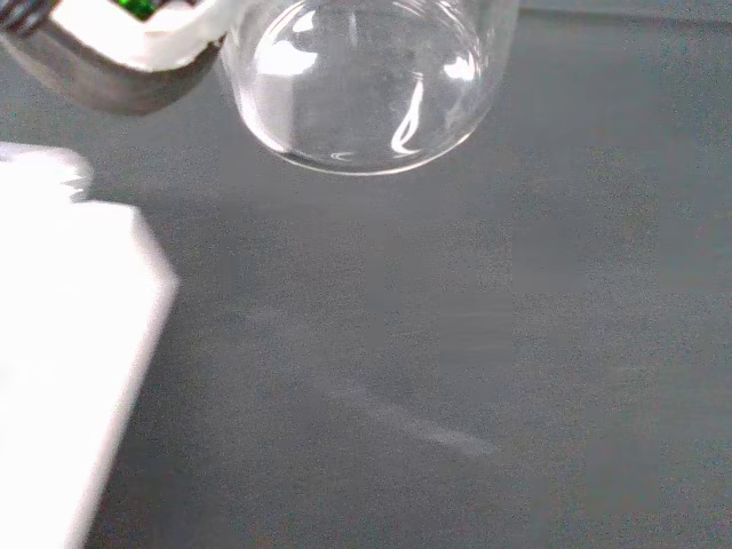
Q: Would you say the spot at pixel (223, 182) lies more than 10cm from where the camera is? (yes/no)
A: yes
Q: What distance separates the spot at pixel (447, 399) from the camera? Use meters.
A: Maybe 0.257m.
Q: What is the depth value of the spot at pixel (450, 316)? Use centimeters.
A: The depth is 27.7cm.
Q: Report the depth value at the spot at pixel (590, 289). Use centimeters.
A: 28.1cm.
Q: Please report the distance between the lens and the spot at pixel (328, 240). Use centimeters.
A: Estimated at 29.9cm.
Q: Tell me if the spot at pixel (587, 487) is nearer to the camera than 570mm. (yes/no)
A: yes
